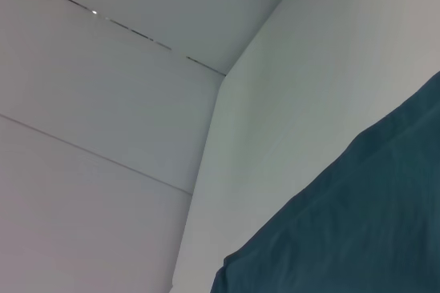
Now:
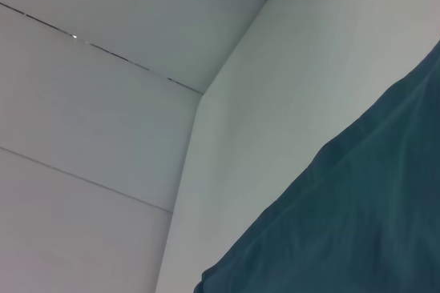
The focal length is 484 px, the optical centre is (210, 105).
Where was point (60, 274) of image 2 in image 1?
[79, 253]
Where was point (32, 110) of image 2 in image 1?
[53, 87]
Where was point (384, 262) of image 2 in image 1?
[429, 261]
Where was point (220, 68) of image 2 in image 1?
[243, 49]
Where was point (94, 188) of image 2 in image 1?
[113, 167]
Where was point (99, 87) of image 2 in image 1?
[120, 65]
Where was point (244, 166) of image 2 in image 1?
[270, 151]
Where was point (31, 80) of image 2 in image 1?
[52, 56]
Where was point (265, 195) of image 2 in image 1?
[293, 183]
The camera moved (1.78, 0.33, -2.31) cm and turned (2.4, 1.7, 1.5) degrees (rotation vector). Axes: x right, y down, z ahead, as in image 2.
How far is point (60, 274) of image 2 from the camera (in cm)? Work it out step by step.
In image 1: (79, 253)
Lens distortion: small
Corrected for the turn = (79, 253) rotated by (-2.4, -1.7, -1.5) degrees = (66, 281)
Parallax in y = 281 - 274 = 7 px, too small to triangulate
Depth ≈ 96.0 cm
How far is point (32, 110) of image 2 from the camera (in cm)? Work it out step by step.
In image 1: (53, 87)
Lens distortion: small
Corrected for the turn = (53, 87) rotated by (-2.4, -1.7, -1.5) degrees = (37, 112)
Parallax in x = 37 - 32 = 5 px, too small to triangulate
Depth ≈ 113.9 cm
